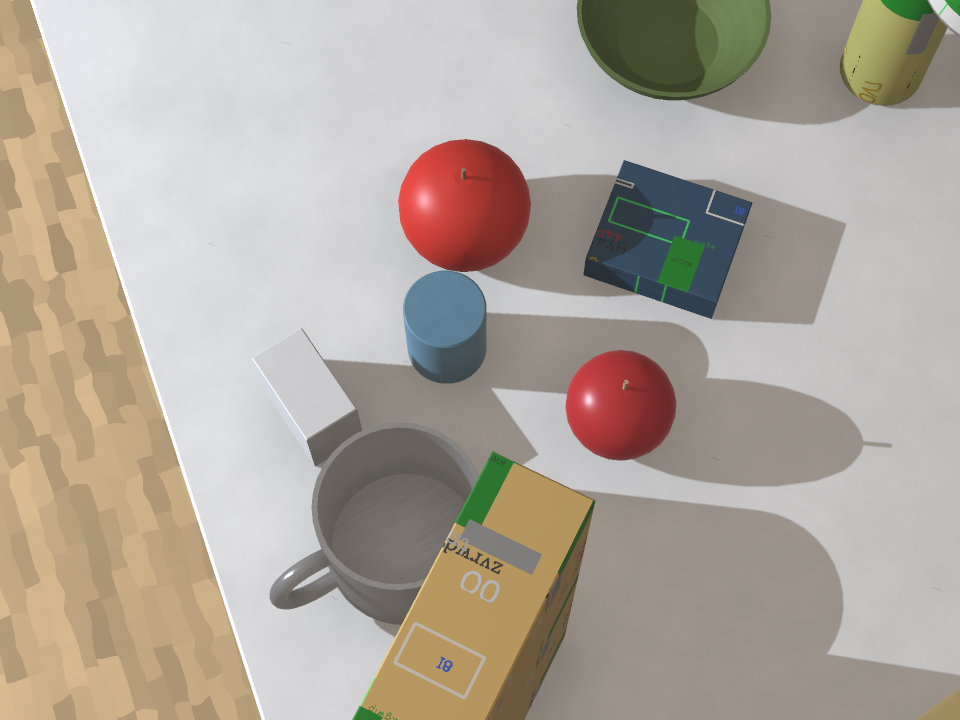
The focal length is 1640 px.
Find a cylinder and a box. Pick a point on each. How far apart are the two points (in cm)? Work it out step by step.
Cylinder: pixel (445, 326), depth ≈ 93.0 cm
Box: pixel (667, 239), depth ≈ 98.6 cm
Offset in the image plane ≈ 14.3 cm
Depth offset = 98.6 − 93.0 = 5.6 cm
Total distance = √(offset in the image plane² + depth offset²) = √(14.3² + 5.6²) = 15.4 cm
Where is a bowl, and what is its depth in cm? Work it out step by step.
Pixel: (674, 43)
Edges: (588, 50), (762, 50)
Size in pixels = 762 − 588 = 174 px
Physical size ≈ 10.9 cm
Depth = focal length × physical size ÷ size in pixels = 1640 × 10.9 ÷ 174 = 102.7 cm
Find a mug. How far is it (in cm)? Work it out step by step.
Pixel: (381, 519)
Edges: (339, 589), (424, 426)
Size in pixels = √((424 − 339)² + (589 − 426)²) = 184 px
Physical size ≈ 10.3 cm
Depth = focal length × physical size ÷ size in pixels = 1640 × 10.3 ÷ 184 = 91.8 cm
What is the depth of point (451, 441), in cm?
87.6
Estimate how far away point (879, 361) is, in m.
0.987
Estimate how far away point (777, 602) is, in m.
0.935
